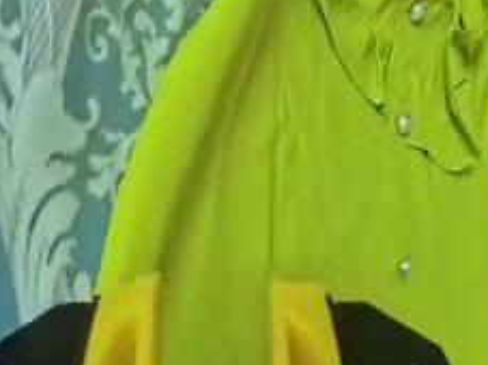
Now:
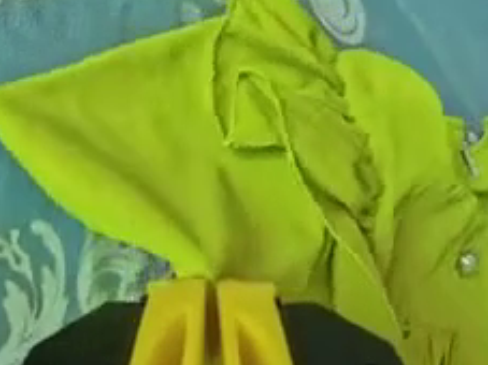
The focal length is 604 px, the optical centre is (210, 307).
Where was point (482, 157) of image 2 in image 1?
out of view
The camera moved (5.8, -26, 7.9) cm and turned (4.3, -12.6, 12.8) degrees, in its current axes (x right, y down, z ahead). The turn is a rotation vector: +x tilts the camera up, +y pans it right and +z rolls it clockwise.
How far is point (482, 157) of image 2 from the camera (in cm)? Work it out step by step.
Match in image 1: out of view, so can't triangulate
Depth ≈ 48.2 cm
